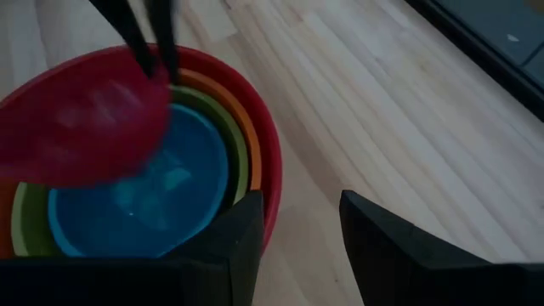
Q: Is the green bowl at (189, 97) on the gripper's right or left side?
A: left
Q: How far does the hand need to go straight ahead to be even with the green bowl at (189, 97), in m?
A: 0.164
